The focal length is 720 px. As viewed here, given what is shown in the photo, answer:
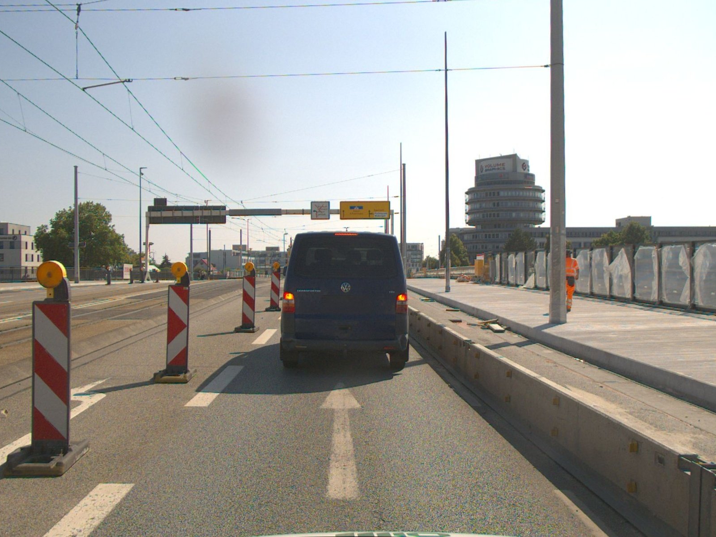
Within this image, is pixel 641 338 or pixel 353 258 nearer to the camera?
pixel 353 258

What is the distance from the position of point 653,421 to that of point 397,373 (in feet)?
12.2

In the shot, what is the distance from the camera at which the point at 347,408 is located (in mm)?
7806

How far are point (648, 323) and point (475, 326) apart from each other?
4.70 meters

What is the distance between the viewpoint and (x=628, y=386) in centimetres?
990

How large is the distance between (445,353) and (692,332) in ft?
18.4

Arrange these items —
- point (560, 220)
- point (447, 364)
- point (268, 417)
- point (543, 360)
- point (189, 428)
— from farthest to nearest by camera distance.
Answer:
1. point (560, 220)
2. point (543, 360)
3. point (447, 364)
4. point (268, 417)
5. point (189, 428)

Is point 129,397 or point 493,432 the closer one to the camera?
point 493,432

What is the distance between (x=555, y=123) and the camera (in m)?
17.2

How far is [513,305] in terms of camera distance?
2328 centimetres

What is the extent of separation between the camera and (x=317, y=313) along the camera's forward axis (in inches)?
393

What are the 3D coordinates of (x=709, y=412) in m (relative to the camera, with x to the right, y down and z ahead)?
(4.03, 1.58, 8.33)

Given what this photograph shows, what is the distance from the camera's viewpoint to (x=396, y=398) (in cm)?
839

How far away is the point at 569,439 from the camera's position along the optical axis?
572 centimetres

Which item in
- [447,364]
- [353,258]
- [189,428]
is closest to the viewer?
[189,428]

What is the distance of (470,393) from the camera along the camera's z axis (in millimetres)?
8826

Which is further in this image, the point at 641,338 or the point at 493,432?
the point at 641,338

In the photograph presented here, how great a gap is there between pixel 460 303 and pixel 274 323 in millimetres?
10125

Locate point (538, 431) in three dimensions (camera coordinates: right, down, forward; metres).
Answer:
(1.58, 1.36, 6.34)

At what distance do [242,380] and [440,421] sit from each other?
329 cm

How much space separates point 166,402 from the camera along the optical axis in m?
8.01

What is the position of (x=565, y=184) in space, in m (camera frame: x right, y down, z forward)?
(4.94, -1.90, 17.21)

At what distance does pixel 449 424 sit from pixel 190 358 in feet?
18.7
